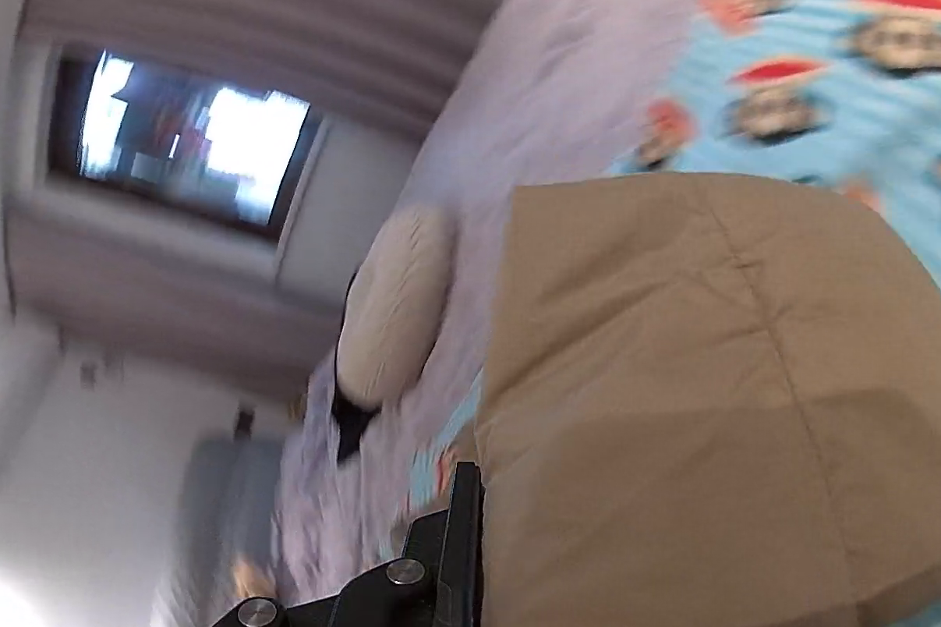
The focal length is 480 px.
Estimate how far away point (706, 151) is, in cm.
29.2
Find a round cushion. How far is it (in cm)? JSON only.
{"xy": [397, 297], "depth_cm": 70.6}
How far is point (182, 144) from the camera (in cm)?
170.8
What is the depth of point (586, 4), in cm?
53.3
